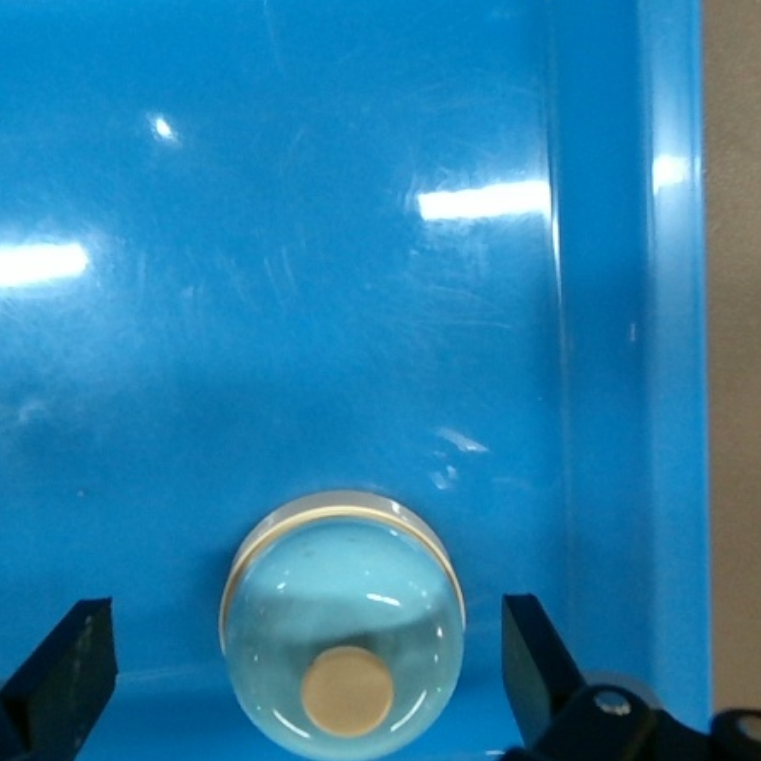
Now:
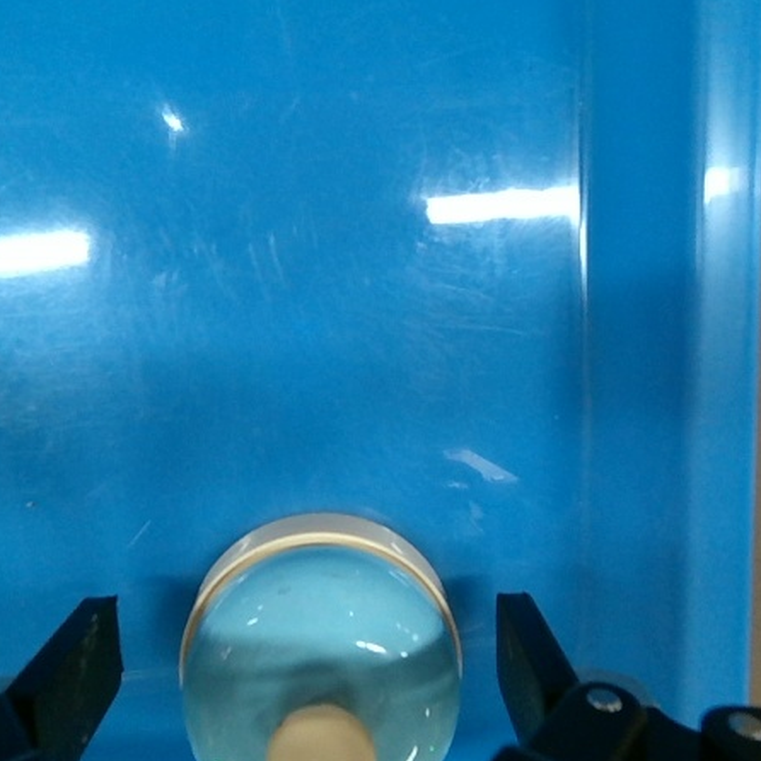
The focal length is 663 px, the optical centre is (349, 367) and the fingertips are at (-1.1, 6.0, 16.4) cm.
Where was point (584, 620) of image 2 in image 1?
[570, 578]
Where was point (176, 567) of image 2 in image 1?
[212, 542]
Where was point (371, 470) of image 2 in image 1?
[379, 451]
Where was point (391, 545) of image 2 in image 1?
[398, 514]
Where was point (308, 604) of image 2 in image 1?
[330, 566]
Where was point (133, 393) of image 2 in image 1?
[169, 392]
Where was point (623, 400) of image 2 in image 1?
[595, 382]
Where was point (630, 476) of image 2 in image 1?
[603, 449]
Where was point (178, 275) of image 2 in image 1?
[203, 287]
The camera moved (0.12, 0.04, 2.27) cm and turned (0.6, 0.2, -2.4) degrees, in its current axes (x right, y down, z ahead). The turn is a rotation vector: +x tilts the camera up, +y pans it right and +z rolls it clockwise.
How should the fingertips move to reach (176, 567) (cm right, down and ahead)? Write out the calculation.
Match in image 1: (212, 542)
Lens distortion: small
Without the rotation = (212, 542) rotated by (-0.6, -0.2, 2.4) degrees = (202, 544)
Disparity in x = 202 - 176 = 26 px
Pixels from centre = 202 - 349 = -147 px
Depth = (focal length * move right - pixels from centre * move ahead) / disparity = (663 * 0.12 - (-147) * 2.27) / 26 = (79.56 - (-333.69)) / 26 = 413.25 / 26 = 15.9 cm
Right of the camera = (x - centre x) * depth / focal length = (176 - 349) * 15.9 / 663 = -4.1 cm
Down from the camera = (y - centre y) * depth / focal length = (567 - 367) * 15.9 / 663 = 4.8 cm
From the fingertips = (right, down, depth) - fingertips = (-4.1, 4.8, 15.9) - (-1.1, 6.0, 16.4) = (-3.0, -1.2, -0.5) cm
Between the fingers? maybe
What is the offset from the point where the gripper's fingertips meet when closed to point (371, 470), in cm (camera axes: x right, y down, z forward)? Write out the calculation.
Match in image 1: (379, 451)
Lens distortion: small
Without the rotation = (379, 451) rotated by (-0.6, -0.2, 2.4) degrees = (373, 459)
Disparity in y = 459 - 470 = -11 px
Pixels from centre = 459 - 367 = 92 px
Depth = (focal length * move down - pixels from centre * move ahead) / disparity = (663 * 0.04 - 92 * 2.27) / (-11) = (26.52 - 208.84) / (-11) = -182.32 / (-11) = 16.6 cm
Right of the camera = (x - centre x) * depth / focal length = (371 - 349) * 16.6 / 663 = 0.6 cm
Down from the camera = (y - centre y) * depth / focal length = (470 - 367) * 16.6 / 663 = 2.6 cm
From the fingertips = (right, down, depth) - fingertips = (0.6, 2.6, 16.6) - (-1.1, 6.0, 16.4) = (1.7, -3.4, 0.2) cm
Between the fingers? no
